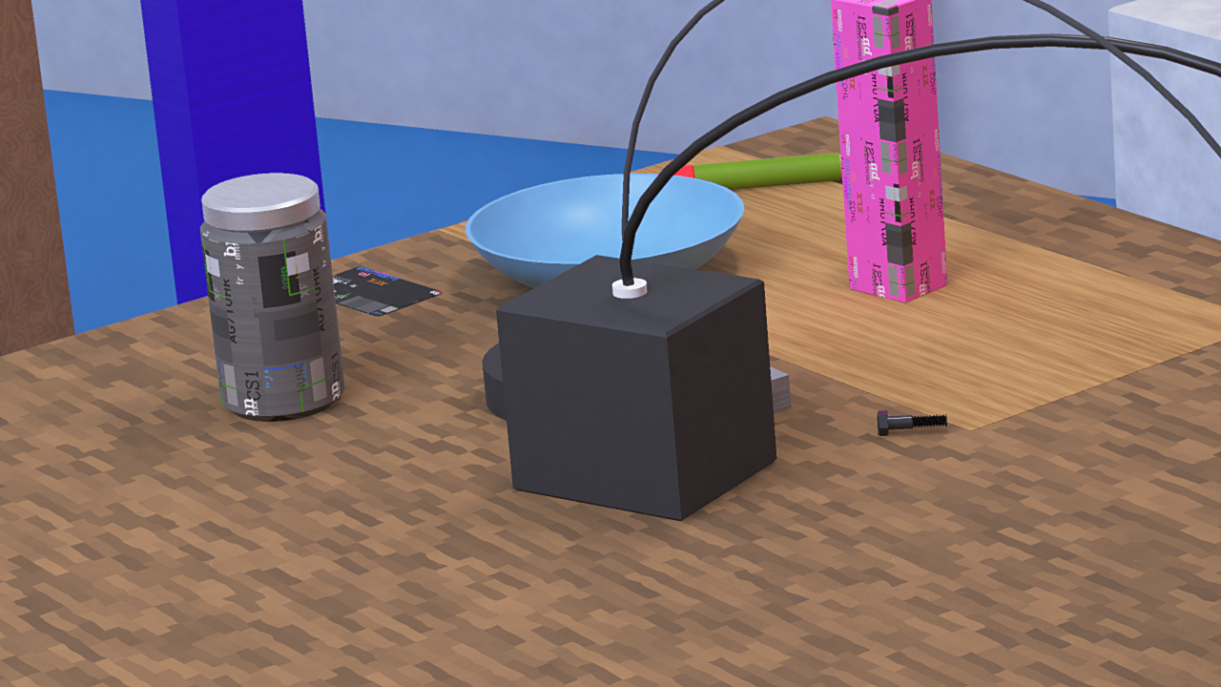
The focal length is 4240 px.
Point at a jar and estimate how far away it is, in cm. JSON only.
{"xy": [271, 297], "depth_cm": 245.0}
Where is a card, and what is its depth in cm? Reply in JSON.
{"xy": [377, 291], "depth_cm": 268.5}
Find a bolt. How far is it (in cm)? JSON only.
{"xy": [906, 422], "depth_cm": 237.9}
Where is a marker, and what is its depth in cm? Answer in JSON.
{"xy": [769, 171], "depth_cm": 281.3}
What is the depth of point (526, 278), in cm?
261.3
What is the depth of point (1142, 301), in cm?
255.6
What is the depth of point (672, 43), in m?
2.26
